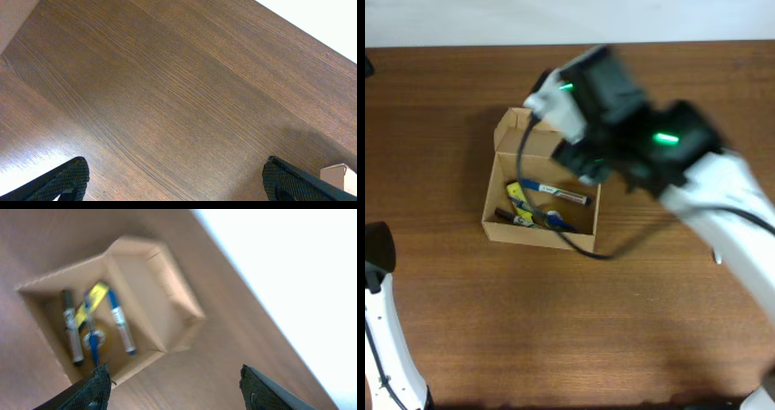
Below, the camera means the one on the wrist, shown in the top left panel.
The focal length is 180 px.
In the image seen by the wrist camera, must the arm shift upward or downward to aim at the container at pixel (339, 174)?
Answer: down
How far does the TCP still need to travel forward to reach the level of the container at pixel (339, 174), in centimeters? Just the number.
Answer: 15.6
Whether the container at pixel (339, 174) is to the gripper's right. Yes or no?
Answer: Yes
